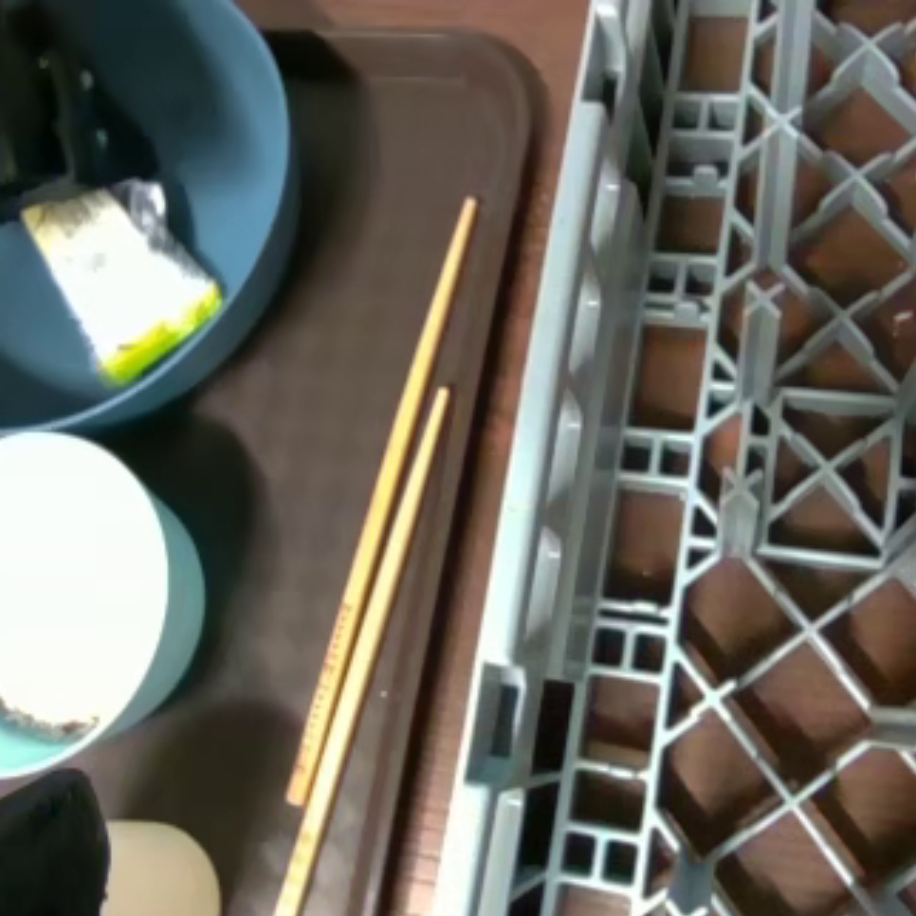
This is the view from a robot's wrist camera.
Operator: In the left-right direction, how far is the light blue bowl at column 35, row 507 from the fingers? I need it in mm. Reply in plain English.
Robot: Just about 200 millimeters to the left.
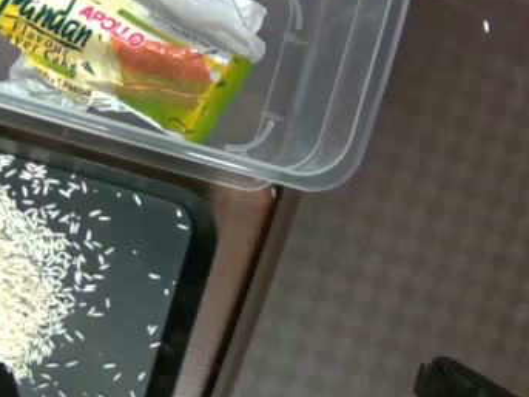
Operator: In the left-right direction, how far is the black tray at column 164, row 247 from the fingers? I need it in mm. Reply in plain English.
Robot: Just about 28 millimeters to the left.
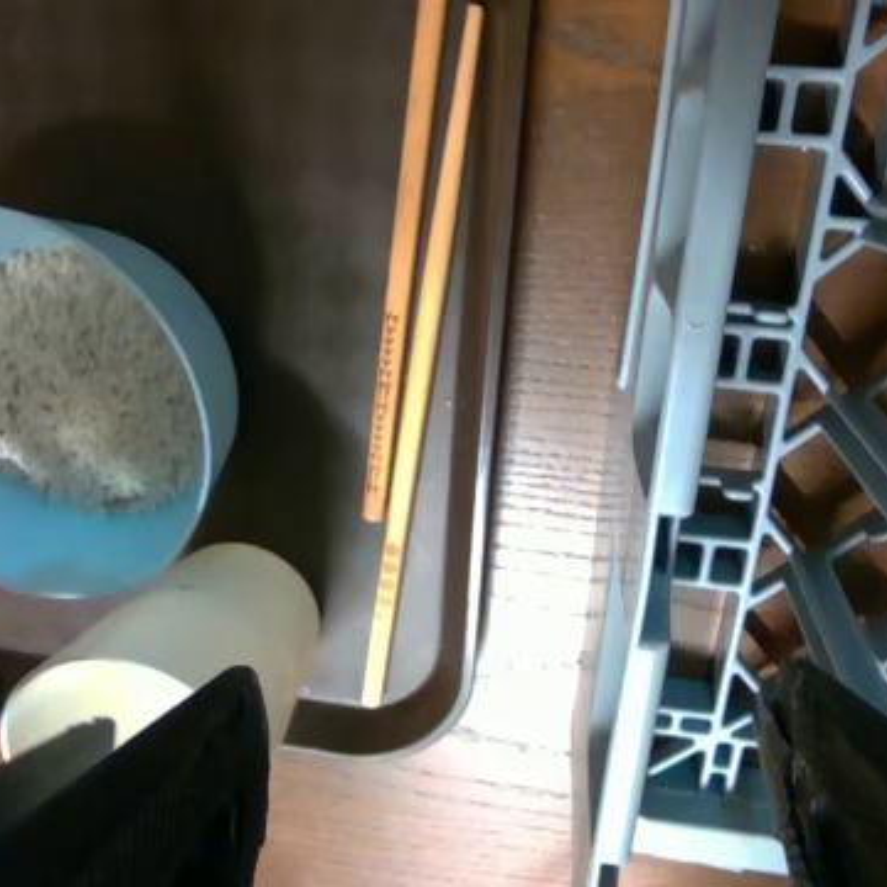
Operator: In the left-right direction, how far is the rice at column 57, row 365 from the fingers? I need it in mm. Reply in plain English.
Robot: Just about 147 millimeters to the left.
